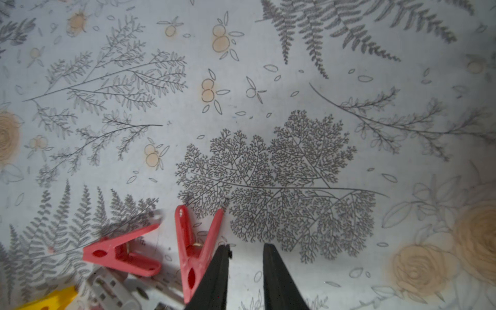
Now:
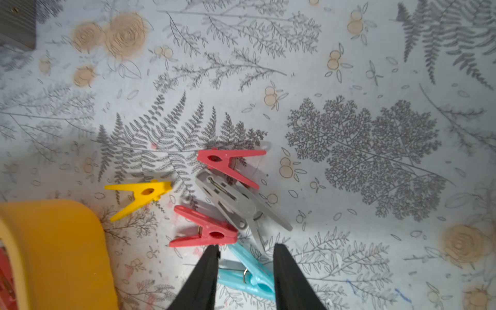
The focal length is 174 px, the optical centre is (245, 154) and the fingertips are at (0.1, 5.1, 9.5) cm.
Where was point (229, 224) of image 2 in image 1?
out of view
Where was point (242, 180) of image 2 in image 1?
[133, 270]
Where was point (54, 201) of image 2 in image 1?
out of view
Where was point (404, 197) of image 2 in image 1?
[330, 230]
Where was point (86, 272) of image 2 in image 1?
out of view
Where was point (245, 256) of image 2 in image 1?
out of view
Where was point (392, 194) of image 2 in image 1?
[314, 230]
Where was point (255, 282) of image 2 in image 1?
out of view
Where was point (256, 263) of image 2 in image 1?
out of view
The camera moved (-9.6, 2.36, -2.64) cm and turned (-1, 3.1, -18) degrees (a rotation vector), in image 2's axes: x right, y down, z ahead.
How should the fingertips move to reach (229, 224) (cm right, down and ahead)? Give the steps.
Match in image 1: out of view, so can't triangulate
Depth by eye ≈ 14.4 cm
Right of the camera ≈ -1.3 cm
Down from the camera ≈ 5.4 cm
From the fingertips = (right, down, depth) − fingertips = (-1.3, 5.4, 14.4) − (0.1, 5.1, 9.5) = (-1.4, 0.3, 4.9) cm
Between the fingers? no
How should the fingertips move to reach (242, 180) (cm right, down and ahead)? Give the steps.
Match in image 1: (133, 270)
Lens distortion: small
Without the rotation = (133, 270) rotated by (1, -3.1, 18) degrees = (89, 228)
Disparity in x = 89 − 242 = -153 px
Pixels from centre = 89 − 245 = -156 px
Depth = (focal length × move right − pixels from centre × move ahead) ÷ disparity = (174 × (-9.6) − (-156) × (-2.64)) ÷ (-153) = (-1670.4 − 411.84) ÷ (-153) = -2082.24 ÷ (-153) = 13.6 cm
Right of the camera = (x − centre x) × depth ÷ focal length = (242 − 245) × 13.6 ÷ 174 = -0.2 cm
Down from the camera = (y − centre y) × depth ÷ focal length = (180 − 154) × 13.6 ÷ 174 = 2.0 cm
From the fingertips = (right, down, depth) − fingertips = (-0.2, 2.0, 13.6) − (0.1, 5.1, 9.5) = (-0.3, -3.1, 4.1) cm
Between the fingers? no
